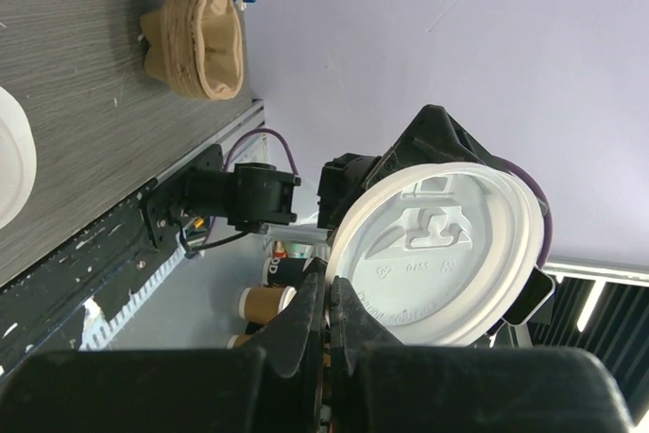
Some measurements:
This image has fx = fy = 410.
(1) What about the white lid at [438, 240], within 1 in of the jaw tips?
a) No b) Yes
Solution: a
